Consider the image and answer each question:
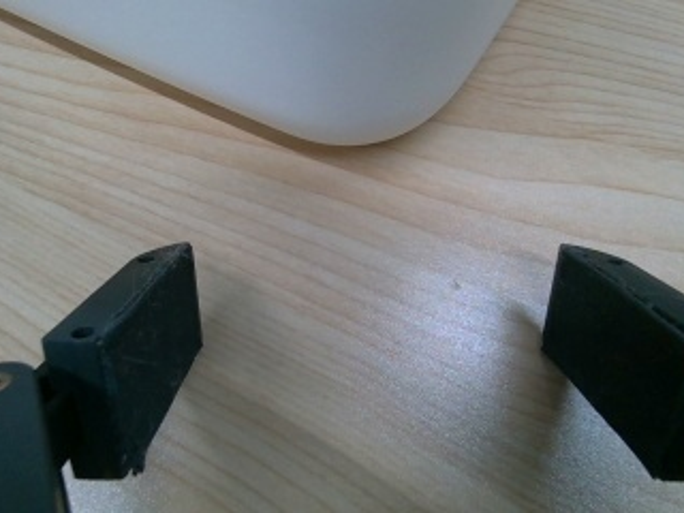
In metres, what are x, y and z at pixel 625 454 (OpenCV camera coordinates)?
(0.056, 0.039, 0.092)

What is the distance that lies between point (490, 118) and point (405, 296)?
0.062m

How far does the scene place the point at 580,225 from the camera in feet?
0.387

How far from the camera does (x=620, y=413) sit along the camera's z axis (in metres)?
0.072

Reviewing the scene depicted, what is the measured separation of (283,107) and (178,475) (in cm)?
8.1

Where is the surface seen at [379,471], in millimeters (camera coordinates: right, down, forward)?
(7, 42, 90)

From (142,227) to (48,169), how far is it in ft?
0.110

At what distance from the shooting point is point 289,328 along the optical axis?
10.3cm

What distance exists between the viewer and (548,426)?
0.095 meters

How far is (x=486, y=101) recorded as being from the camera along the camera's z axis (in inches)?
5.38

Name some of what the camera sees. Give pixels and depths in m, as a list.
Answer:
- white bin [291,52]: 0.095 m

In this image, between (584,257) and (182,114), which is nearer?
(584,257)

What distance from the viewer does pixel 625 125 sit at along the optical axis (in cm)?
13.4

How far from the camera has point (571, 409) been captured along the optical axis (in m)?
0.096

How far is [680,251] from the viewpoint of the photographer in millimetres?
115

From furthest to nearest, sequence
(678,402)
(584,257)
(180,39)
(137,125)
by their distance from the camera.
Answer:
(137,125) > (180,39) > (584,257) > (678,402)

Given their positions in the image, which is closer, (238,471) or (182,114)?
(238,471)

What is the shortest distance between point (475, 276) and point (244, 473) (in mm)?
66
